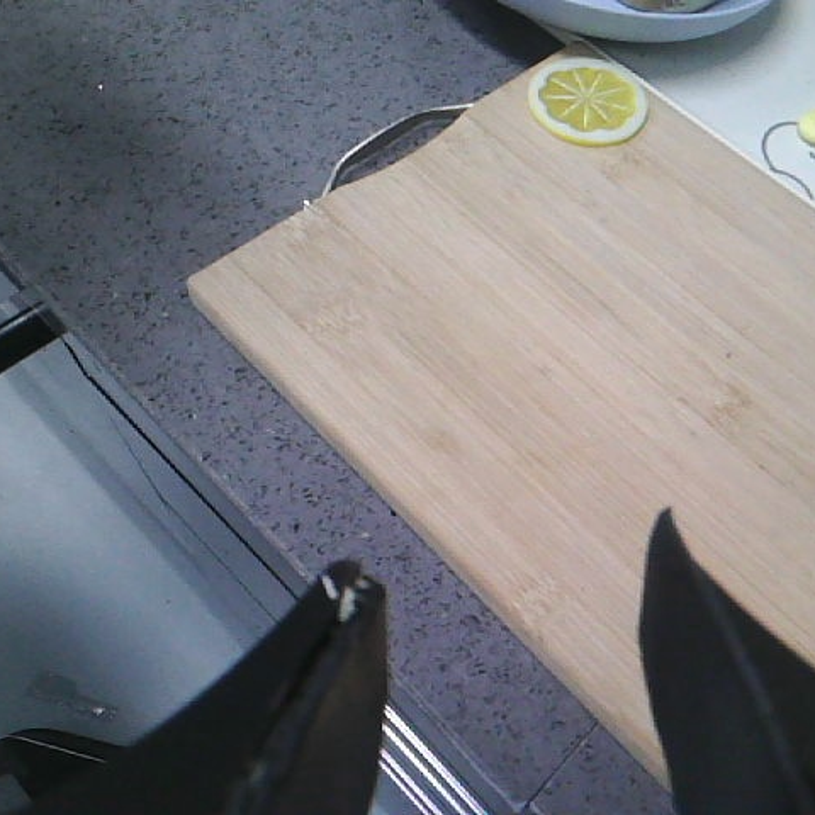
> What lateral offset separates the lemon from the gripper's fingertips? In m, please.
About 0.040 metres right, I think.
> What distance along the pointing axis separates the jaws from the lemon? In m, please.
Something like 0.333 metres.
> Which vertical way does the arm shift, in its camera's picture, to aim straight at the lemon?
Up, in the camera frame.
